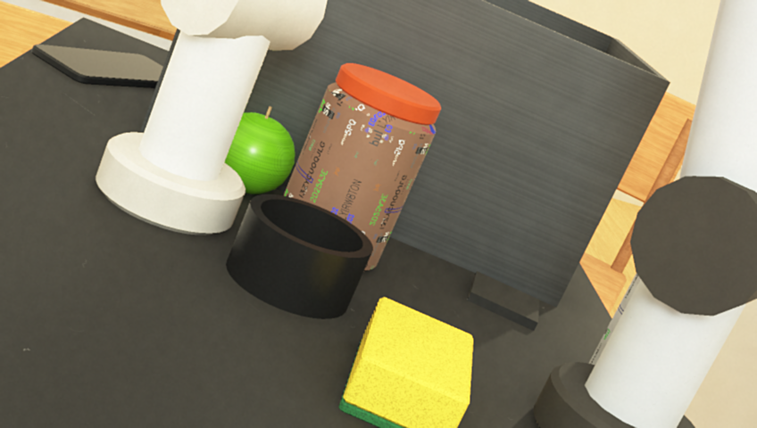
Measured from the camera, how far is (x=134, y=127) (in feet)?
3.07

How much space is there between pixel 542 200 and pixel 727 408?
1.761ft

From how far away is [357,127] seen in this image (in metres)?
0.77

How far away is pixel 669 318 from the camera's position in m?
0.65

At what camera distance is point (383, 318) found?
0.66 meters

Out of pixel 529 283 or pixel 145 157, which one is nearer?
pixel 145 157

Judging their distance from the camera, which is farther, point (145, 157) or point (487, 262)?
point (487, 262)

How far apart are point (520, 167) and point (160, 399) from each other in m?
0.46

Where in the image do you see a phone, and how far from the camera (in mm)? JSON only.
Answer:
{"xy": [101, 66], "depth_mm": 1043}

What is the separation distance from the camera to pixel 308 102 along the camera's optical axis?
91.4 cm

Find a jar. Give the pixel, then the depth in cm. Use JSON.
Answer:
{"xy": [365, 151], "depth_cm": 77.5}

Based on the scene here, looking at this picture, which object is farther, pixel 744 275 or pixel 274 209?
pixel 274 209

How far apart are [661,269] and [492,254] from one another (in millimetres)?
308

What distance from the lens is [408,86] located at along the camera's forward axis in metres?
0.82

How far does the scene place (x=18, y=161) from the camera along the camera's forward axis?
2.487 ft

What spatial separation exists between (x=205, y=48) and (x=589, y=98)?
13.34 inches

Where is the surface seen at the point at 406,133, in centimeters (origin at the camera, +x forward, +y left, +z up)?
(77.6, -2.1, 5.9)

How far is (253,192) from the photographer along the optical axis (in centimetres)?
88.0

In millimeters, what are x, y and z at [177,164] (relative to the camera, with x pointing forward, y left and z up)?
(757, 143, 35)
